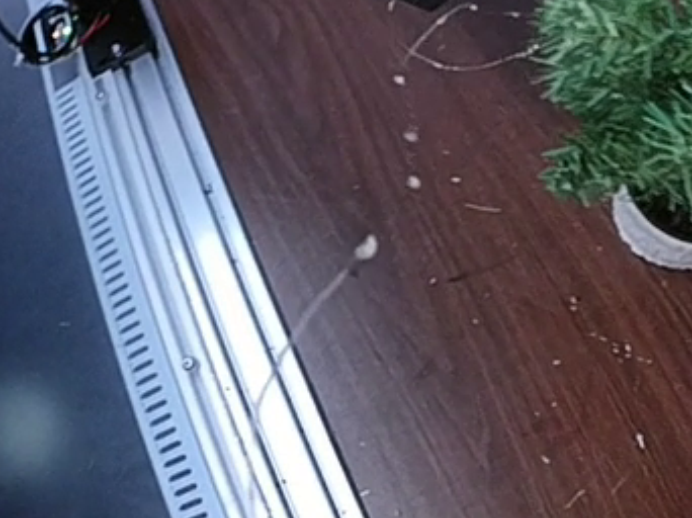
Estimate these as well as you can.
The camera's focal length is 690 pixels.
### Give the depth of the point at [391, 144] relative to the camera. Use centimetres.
51.5 cm

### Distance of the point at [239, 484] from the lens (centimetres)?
44.8 cm

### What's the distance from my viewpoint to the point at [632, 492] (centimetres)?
39.5 cm

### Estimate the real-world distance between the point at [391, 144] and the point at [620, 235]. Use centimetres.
18.1 cm

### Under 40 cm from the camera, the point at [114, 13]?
no

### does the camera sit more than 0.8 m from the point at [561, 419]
no

